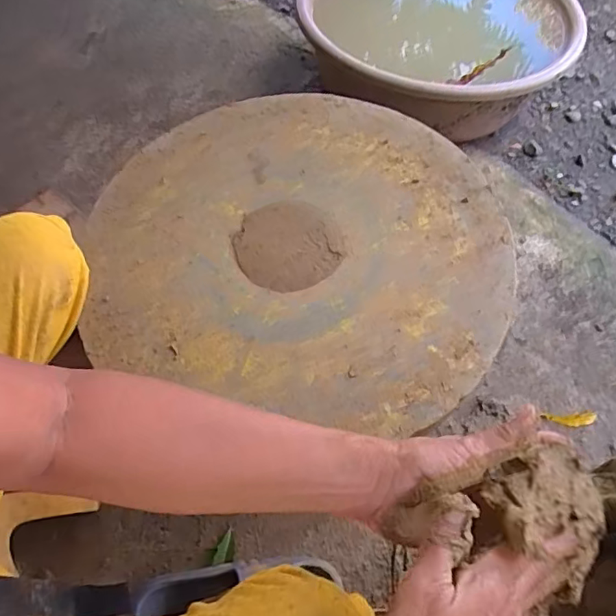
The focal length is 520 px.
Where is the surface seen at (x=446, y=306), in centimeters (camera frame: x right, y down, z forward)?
(14.0, -0.1, 53.2)

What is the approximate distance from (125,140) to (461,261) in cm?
91.9

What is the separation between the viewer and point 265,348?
0.515m

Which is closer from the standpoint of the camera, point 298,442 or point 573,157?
point 298,442

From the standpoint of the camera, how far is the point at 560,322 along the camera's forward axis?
916 mm

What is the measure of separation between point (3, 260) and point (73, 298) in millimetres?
78

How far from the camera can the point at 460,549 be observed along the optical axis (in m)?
0.282

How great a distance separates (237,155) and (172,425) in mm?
403

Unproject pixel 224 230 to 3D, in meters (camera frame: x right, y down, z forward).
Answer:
(-0.094, -0.088, 0.585)

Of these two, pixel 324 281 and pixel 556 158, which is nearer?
pixel 324 281

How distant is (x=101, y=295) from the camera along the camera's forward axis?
1.804ft

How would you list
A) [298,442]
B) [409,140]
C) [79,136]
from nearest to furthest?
[298,442]
[409,140]
[79,136]

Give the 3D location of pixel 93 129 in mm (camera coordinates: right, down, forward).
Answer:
(-486, -405, 1172)

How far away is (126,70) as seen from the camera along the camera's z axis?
4.136ft

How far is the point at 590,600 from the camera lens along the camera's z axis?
21.20 inches

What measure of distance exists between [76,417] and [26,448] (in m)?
0.038

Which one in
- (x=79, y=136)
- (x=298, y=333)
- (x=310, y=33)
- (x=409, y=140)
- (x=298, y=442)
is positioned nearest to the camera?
(x=298, y=442)

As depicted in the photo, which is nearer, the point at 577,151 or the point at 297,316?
the point at 297,316

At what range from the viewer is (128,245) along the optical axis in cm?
57.9

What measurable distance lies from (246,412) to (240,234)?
0.931ft

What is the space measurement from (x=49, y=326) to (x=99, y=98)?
0.997 metres

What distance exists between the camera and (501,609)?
0.909 feet

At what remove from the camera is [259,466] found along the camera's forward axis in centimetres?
32.6
